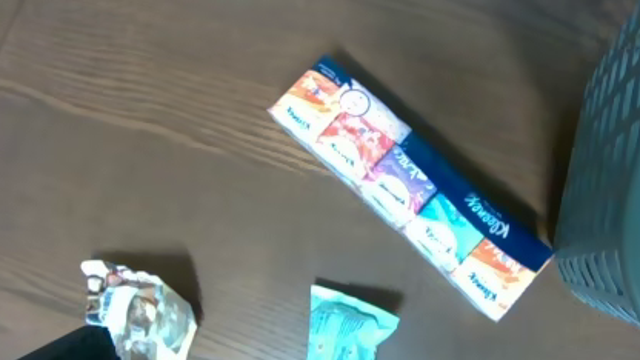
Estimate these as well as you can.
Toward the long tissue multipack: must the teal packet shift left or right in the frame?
right
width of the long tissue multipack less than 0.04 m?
no
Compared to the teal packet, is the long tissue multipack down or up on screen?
up
